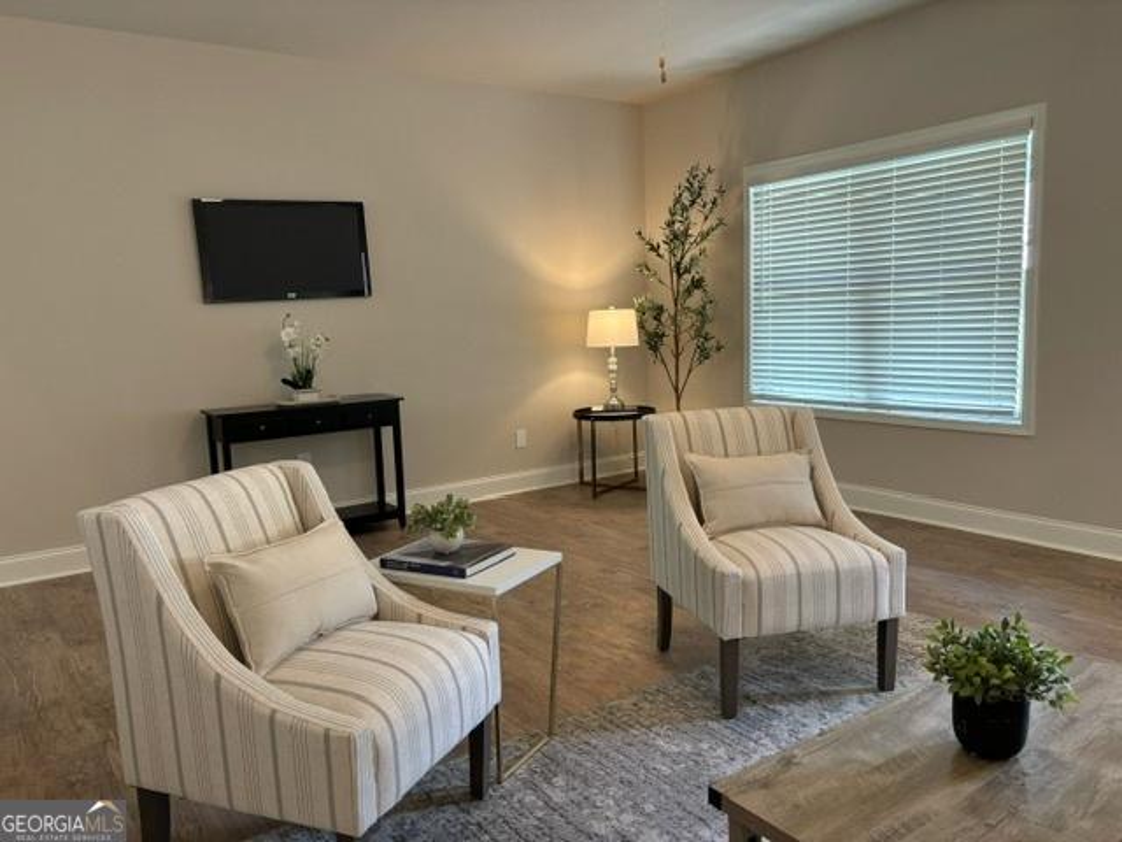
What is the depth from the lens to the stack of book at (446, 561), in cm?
228.9
